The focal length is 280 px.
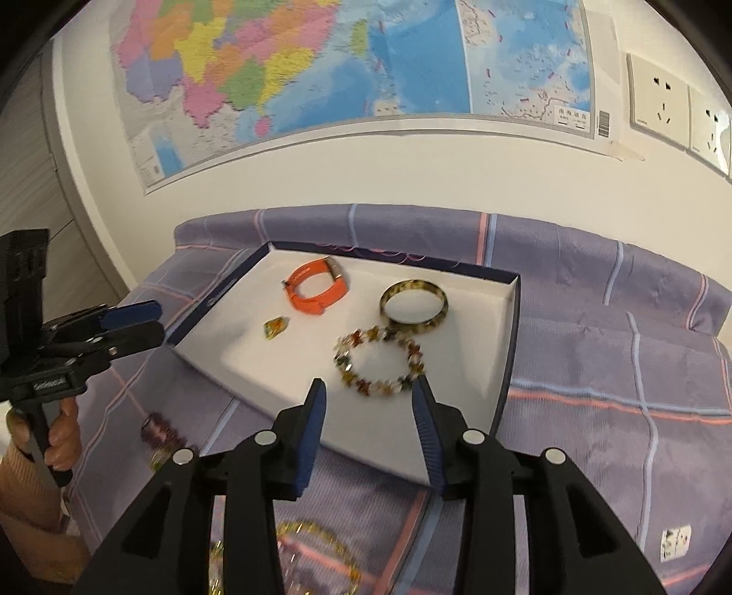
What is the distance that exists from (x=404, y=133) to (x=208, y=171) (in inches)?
14.61

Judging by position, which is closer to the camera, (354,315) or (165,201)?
(354,315)

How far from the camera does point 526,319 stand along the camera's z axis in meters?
0.219

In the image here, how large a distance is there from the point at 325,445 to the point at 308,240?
30.9 centimetres

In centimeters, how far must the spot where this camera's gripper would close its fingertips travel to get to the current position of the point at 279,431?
5.6

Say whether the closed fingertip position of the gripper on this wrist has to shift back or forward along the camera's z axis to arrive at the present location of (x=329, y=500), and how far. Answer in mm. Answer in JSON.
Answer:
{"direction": "forward", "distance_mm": 19}

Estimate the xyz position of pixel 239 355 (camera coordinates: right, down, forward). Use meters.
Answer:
(-0.123, 0.037, 0.247)

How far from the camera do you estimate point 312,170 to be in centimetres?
33.8

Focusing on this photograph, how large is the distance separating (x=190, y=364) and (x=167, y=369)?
0.066 metres

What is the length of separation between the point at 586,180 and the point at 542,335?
0.179 meters

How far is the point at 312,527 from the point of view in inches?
5.31

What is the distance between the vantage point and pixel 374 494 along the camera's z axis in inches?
5.78

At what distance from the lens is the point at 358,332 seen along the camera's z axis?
0.761ft

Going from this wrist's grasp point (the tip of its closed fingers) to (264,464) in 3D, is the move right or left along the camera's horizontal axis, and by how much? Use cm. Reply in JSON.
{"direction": "left", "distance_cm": 3.0}

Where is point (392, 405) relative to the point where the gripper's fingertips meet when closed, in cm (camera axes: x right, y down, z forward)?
(1.6, 2.6, 6.1)

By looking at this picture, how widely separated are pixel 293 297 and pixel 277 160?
0.229 metres

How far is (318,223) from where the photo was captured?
14.39 inches

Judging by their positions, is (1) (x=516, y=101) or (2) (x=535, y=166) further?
(2) (x=535, y=166)

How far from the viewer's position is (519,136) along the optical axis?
8.25 inches

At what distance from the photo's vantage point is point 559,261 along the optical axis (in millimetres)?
254

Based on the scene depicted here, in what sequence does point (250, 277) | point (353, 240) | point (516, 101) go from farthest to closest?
point (353, 240), point (250, 277), point (516, 101)

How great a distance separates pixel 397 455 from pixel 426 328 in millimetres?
105

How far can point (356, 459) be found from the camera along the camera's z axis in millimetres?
140

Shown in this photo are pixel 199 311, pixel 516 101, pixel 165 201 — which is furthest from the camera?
pixel 165 201

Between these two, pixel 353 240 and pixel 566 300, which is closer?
pixel 566 300

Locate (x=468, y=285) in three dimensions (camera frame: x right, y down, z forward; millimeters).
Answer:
(93, -29, 248)

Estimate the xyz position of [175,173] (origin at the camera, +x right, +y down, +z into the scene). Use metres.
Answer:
(-0.414, -0.309, 0.440)
